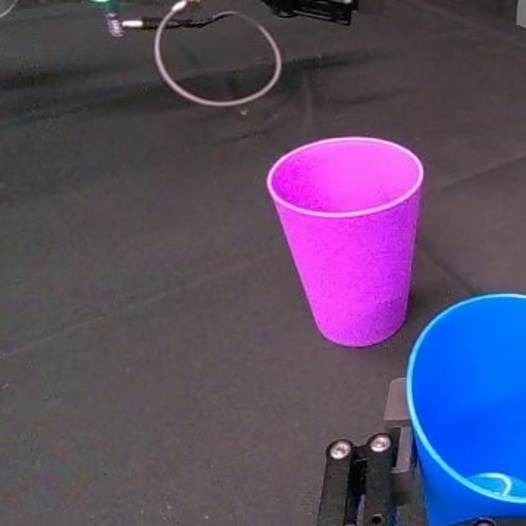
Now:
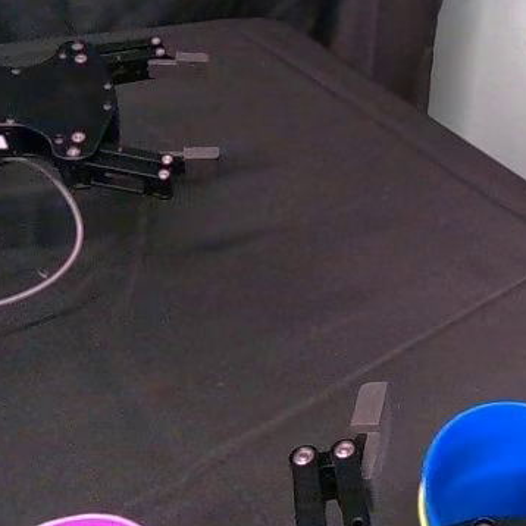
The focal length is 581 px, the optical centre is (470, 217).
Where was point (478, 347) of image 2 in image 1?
out of view
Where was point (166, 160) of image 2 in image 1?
out of view
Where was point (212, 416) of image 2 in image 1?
hidden
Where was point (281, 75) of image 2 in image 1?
[392, 4]
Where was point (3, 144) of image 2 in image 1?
out of view
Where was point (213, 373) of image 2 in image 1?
hidden
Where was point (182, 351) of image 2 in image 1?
hidden
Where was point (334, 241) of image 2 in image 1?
[458, 97]
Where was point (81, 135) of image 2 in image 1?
out of view
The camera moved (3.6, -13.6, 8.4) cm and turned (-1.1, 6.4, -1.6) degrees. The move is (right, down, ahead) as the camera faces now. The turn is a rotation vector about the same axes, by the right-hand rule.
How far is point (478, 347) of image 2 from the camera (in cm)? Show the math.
Same point in image 1: out of view, so can't triangulate
Estimated depth ≈ 36.2 cm
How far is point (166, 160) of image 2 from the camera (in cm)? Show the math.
Same point in image 1: out of view, so can't triangulate
Estimated depth ≈ 30.4 cm
